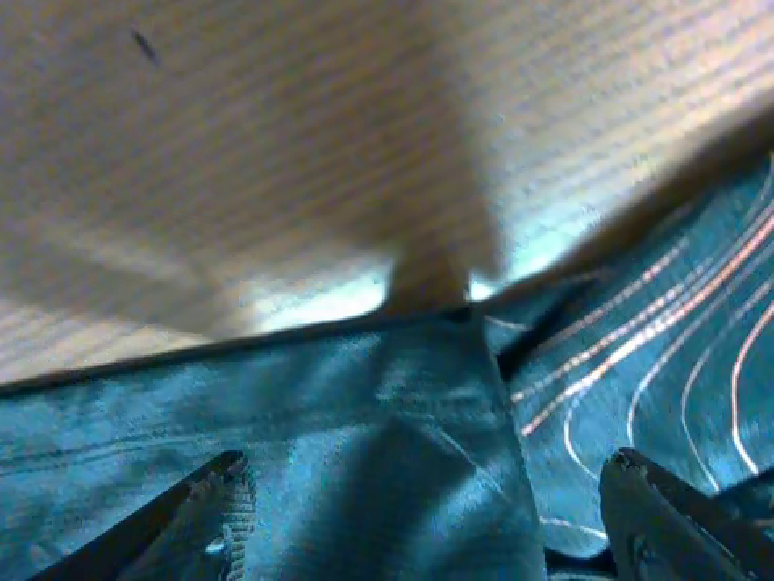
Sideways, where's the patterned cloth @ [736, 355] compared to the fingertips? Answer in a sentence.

I'd say 0.071 meters right.

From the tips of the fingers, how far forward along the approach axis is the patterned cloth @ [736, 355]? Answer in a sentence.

The patterned cloth @ [736, 355] is 0.029 meters ahead.

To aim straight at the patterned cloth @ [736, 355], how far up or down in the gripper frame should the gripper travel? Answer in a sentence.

Moving 0.007 meters up aligns it.

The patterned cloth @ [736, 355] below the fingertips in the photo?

No.

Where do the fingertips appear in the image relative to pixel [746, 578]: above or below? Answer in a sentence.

In the image, the fingertips are above pixel [746, 578].

